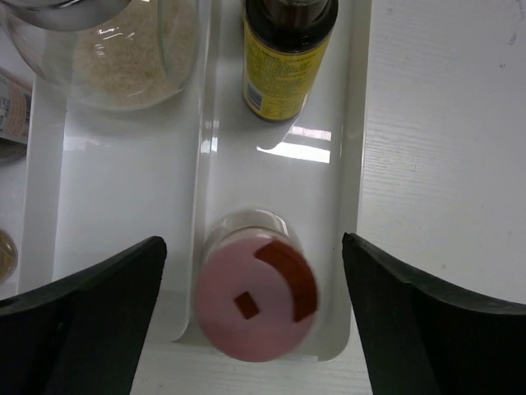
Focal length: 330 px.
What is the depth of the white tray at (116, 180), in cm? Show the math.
Real size ~ 21.1 cm
Edge pixels: (28, 159), (358, 182)
Size in the image = sqrt((358 - 28)**2 + (182 - 159)**2) = 331 px
Depth = focal length * real size / size in the image = 330 * 21.1 / 331 = 21.0 cm
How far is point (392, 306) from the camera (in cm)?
9.2
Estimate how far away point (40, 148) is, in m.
0.202
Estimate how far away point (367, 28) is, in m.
0.214
